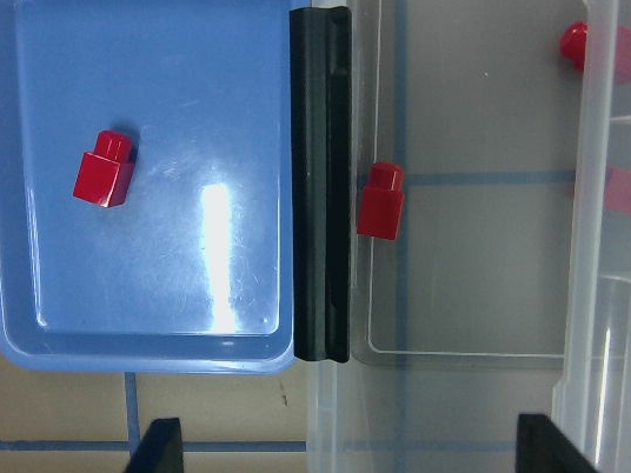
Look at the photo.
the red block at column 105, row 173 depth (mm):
423
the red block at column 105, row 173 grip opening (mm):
39
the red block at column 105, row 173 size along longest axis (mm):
58
